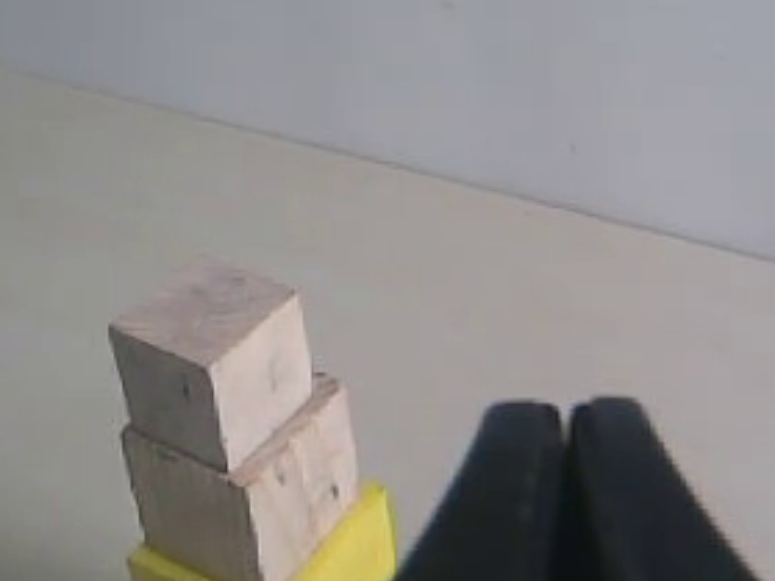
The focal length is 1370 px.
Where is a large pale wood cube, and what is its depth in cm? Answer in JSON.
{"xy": [209, 357], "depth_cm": 37.8}
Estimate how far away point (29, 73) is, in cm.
102.4
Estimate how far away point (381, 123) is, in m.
0.887
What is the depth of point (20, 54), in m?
1.025
